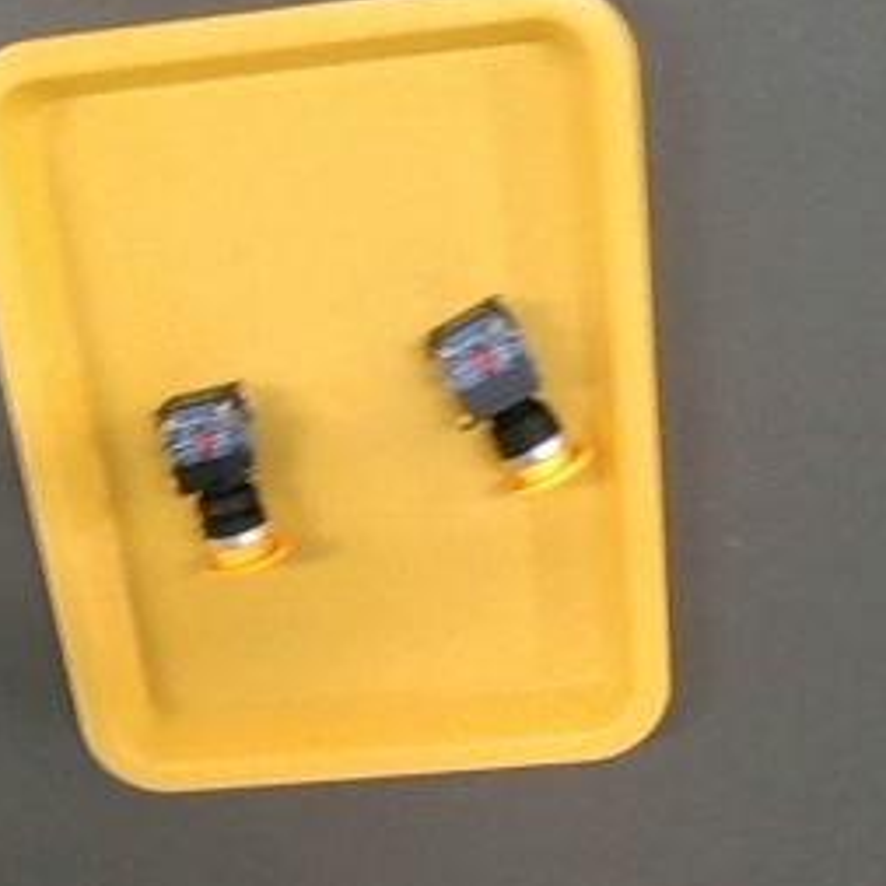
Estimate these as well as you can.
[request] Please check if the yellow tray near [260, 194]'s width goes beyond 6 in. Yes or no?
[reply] Yes
